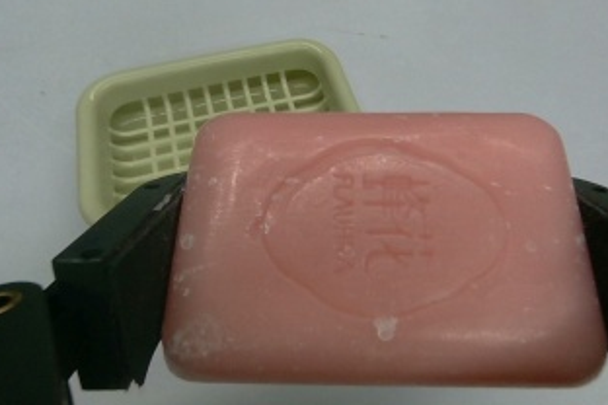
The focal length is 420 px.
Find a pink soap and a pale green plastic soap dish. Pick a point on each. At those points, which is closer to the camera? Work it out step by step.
Pink soap: pixel (380, 259), depth ≈ 7.2 cm
Pale green plastic soap dish: pixel (145, 108), depth ≈ 20.4 cm
Depths: 7.2 < 20.4
Answer: pink soap
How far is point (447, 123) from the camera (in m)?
0.081
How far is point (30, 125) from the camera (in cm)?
21.8
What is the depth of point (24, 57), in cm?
24.1
